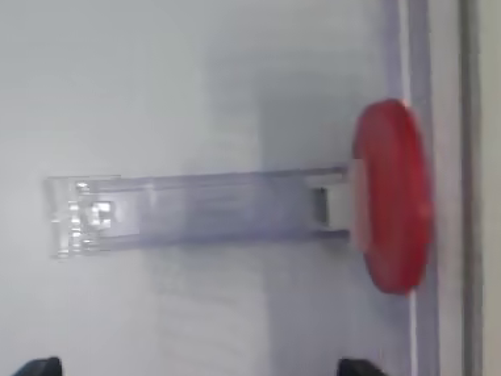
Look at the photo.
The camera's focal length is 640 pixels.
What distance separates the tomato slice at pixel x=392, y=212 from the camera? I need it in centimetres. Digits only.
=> 25.2
